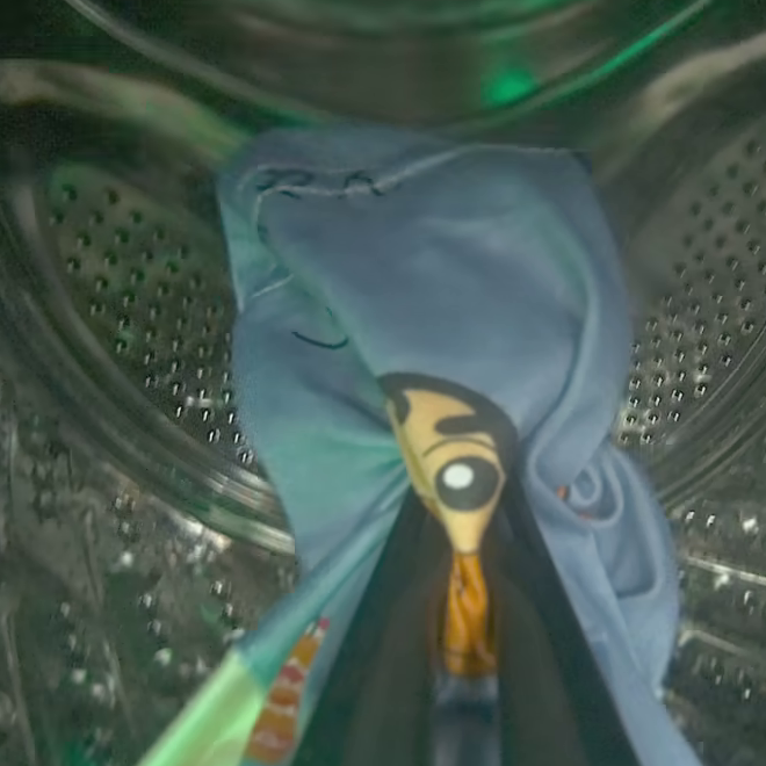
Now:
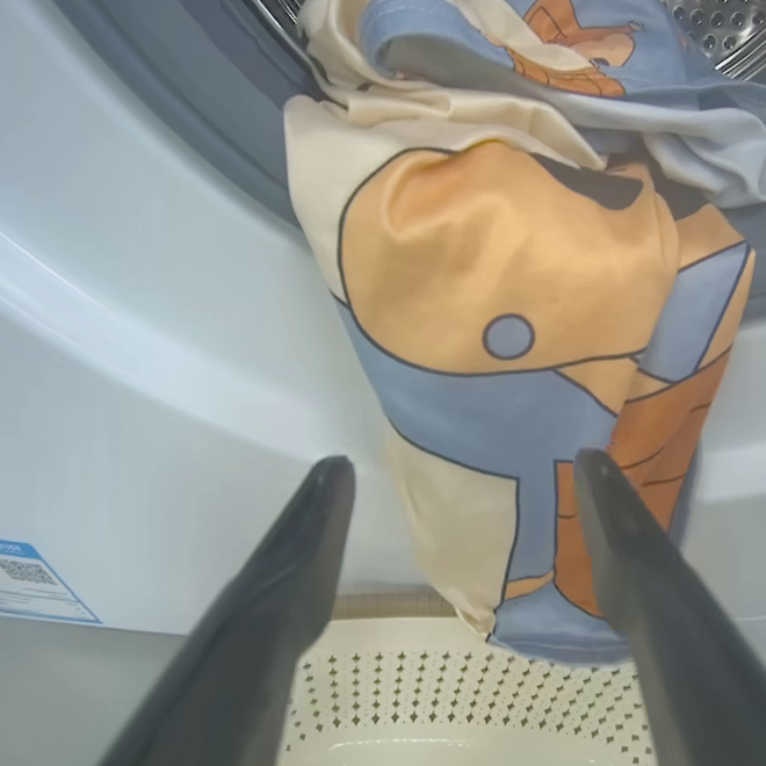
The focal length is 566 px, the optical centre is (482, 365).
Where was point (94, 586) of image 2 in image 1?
out of view
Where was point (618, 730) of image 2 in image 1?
out of view
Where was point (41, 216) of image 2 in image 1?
out of view
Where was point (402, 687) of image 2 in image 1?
out of view
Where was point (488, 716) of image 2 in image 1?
out of view
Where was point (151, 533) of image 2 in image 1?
out of view
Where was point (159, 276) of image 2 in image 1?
out of view
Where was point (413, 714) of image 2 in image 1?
out of view
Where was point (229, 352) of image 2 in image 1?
out of view
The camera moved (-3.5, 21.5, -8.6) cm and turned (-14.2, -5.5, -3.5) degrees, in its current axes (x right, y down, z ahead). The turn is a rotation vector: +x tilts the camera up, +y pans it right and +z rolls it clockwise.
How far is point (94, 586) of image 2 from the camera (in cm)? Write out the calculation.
Match in image 1: out of view, so can't triangulate
Estimated depth ≈ 30.2 cm
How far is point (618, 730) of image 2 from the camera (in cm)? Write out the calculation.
Match in image 1: out of view, so can't triangulate
Estimated depth ≈ 33.7 cm
